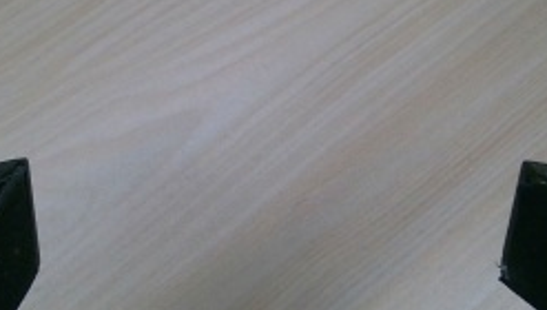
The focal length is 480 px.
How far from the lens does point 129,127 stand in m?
0.208

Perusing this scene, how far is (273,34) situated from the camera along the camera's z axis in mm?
236

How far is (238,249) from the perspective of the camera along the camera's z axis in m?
0.192

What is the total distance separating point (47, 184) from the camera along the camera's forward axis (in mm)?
193

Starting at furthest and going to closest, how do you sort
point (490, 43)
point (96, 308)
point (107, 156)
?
1. point (490, 43)
2. point (107, 156)
3. point (96, 308)

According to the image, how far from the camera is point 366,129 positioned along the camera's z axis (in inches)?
8.68

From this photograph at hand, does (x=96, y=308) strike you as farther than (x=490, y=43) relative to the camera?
No

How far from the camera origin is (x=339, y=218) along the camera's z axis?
0.665 ft

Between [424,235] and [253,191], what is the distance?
0.072 metres

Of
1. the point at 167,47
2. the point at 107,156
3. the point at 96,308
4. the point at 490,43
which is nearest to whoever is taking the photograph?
the point at 96,308

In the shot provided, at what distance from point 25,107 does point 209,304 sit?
4.68 inches

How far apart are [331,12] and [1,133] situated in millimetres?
167

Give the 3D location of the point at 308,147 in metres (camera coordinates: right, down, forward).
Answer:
(0.015, -0.003, 0.214)

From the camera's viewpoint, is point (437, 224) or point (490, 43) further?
point (490, 43)

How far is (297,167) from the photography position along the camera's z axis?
209 millimetres

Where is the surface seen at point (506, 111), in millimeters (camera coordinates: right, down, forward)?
(106, -20, 233)

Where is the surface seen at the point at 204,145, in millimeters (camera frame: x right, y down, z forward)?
(-30, -4, 208)

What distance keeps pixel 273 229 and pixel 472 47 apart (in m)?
0.137

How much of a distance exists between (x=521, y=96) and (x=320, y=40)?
0.098 meters

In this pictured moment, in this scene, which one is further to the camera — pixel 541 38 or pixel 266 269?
pixel 541 38

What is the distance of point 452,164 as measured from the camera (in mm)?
218

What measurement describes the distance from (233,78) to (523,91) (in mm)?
137

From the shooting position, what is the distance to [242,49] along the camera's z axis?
23.0 centimetres
